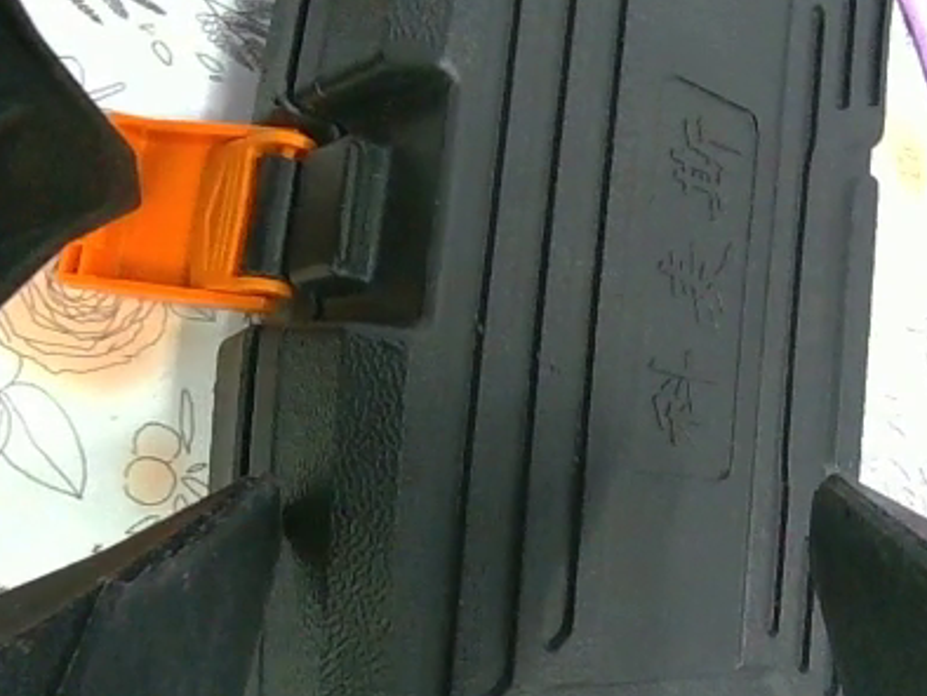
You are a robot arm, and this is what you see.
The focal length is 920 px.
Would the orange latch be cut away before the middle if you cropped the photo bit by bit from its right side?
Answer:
no
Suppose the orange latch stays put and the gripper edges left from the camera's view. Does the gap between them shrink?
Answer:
yes
